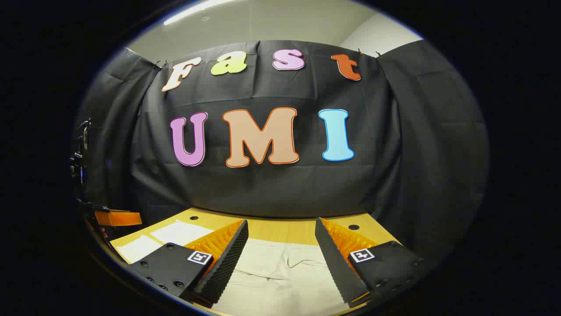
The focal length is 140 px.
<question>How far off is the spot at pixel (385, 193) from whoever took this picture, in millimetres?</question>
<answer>557</answer>
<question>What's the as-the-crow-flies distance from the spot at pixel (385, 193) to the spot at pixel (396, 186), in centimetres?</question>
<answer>7.9</answer>
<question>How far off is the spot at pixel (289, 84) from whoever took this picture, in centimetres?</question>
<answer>48.5</answer>
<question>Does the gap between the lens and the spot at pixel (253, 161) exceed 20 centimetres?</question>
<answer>Yes</answer>
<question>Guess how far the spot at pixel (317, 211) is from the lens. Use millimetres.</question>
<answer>560</answer>
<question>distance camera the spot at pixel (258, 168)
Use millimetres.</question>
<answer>542</answer>
